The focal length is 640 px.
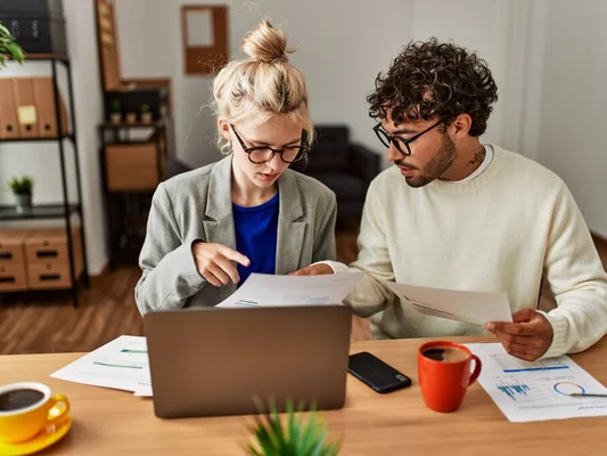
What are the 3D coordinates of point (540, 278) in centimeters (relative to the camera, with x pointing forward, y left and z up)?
(154, -57, -12)

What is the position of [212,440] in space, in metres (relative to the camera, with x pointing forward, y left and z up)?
(0.98, 0.14, -0.32)

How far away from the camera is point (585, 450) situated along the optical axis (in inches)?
37.2

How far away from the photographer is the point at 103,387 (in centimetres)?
115

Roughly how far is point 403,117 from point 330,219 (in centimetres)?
33

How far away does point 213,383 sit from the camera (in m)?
1.02

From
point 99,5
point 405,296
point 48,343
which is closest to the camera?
point 405,296

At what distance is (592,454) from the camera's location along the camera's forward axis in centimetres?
93

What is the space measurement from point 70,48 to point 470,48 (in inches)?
122

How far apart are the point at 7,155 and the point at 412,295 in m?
3.59

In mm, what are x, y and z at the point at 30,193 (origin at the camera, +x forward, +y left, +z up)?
(3907, 1652, 210)

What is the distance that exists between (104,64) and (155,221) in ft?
11.3

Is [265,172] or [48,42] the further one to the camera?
[48,42]

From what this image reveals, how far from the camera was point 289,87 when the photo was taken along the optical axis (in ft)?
4.53

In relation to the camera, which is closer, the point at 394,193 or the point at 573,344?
the point at 573,344

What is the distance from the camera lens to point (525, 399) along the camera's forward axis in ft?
3.61

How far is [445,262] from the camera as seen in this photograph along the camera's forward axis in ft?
5.14

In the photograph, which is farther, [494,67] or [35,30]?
[494,67]

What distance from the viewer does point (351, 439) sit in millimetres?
982

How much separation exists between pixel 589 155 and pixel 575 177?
10.4 inches

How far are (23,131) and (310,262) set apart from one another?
267cm

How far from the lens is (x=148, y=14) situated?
19.9 feet

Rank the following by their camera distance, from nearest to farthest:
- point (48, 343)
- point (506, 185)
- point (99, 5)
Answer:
1. point (506, 185)
2. point (48, 343)
3. point (99, 5)
